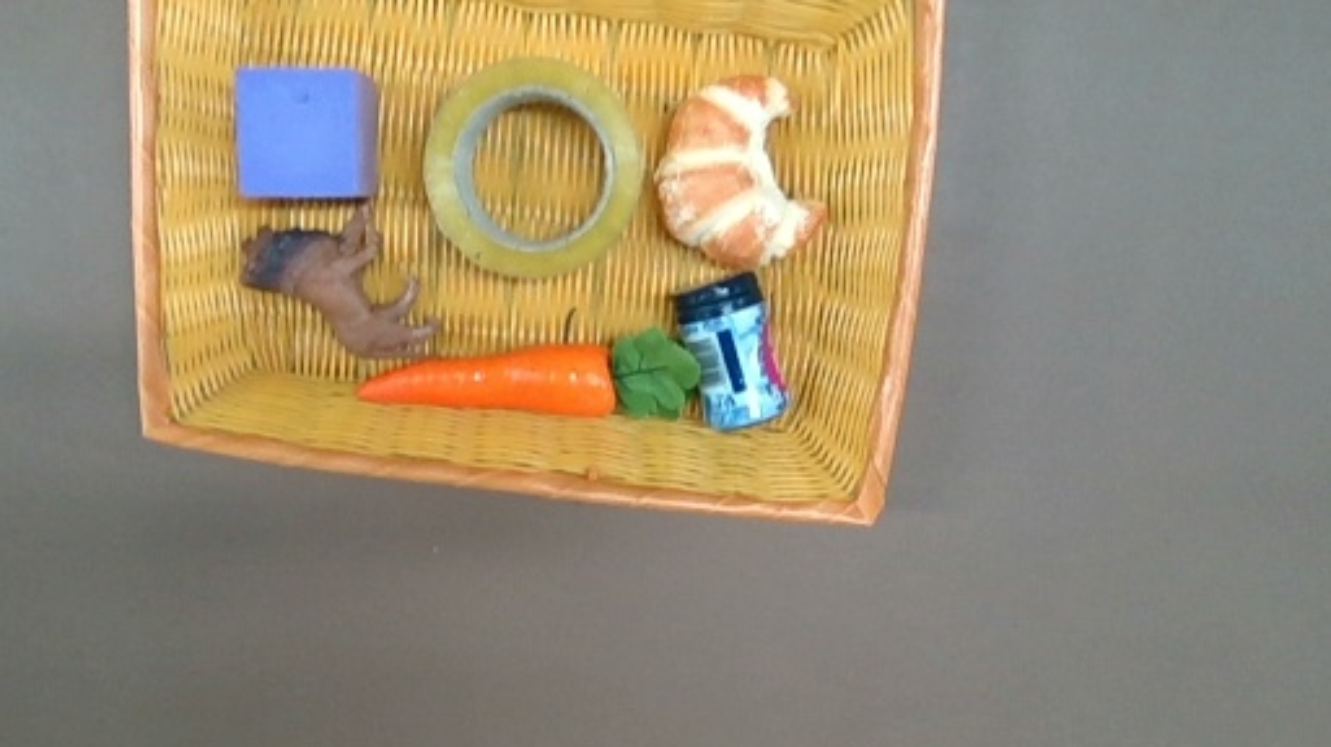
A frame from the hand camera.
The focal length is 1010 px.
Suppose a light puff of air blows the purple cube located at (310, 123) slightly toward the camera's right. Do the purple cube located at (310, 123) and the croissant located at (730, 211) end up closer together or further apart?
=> closer together
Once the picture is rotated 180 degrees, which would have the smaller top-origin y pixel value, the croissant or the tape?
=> the croissant
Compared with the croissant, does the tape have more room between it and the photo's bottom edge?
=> yes
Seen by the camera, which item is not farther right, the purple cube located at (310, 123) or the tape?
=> the purple cube
